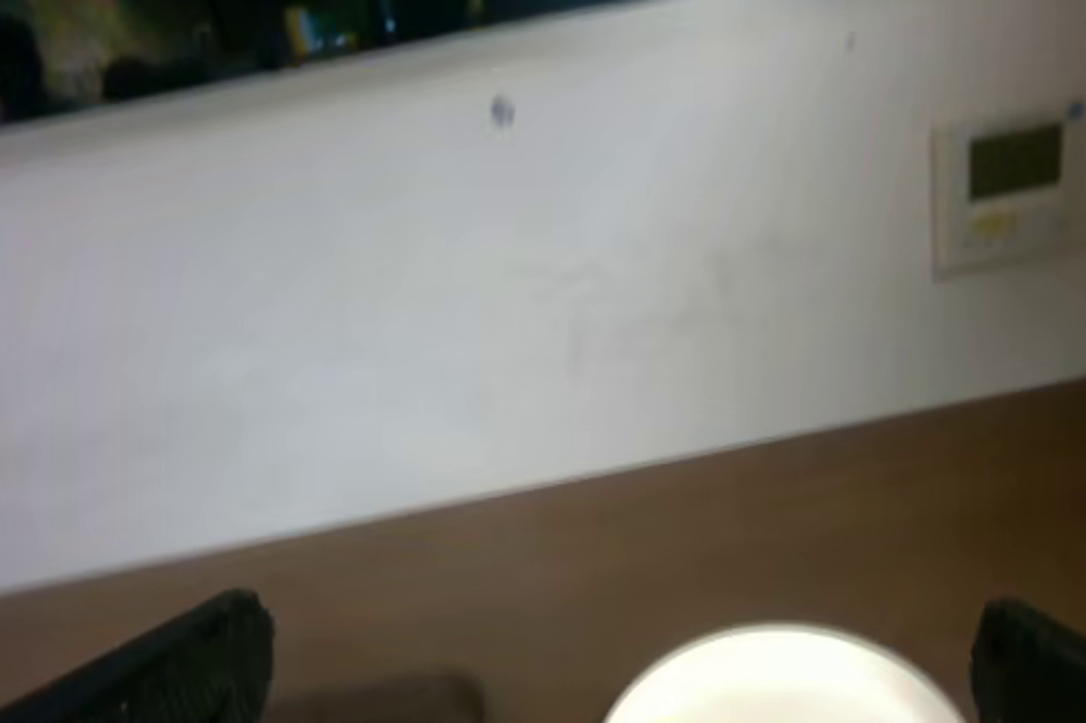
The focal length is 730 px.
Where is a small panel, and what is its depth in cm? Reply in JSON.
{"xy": [1008, 185], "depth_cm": 61.1}
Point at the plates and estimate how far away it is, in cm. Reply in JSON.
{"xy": [794, 699], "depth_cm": 41.1}
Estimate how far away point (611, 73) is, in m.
0.559
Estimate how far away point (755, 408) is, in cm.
67.8
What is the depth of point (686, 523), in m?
0.595
